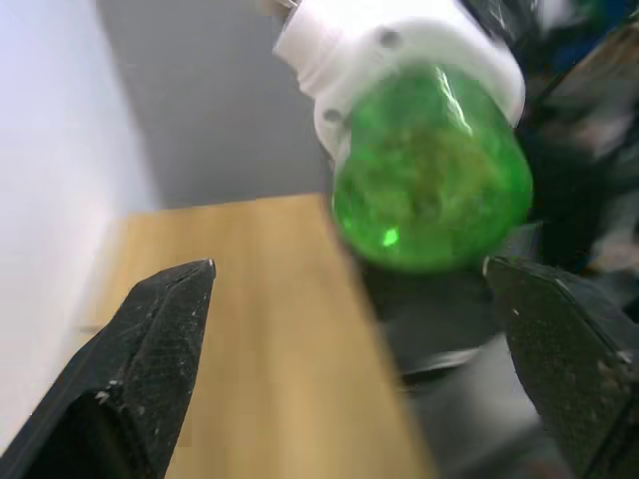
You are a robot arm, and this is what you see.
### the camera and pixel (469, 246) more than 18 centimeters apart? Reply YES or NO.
NO

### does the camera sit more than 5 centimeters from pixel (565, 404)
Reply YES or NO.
YES

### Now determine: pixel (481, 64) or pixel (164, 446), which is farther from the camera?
pixel (481, 64)

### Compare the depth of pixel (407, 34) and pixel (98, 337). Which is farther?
pixel (407, 34)

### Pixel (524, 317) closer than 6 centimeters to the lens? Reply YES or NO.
NO

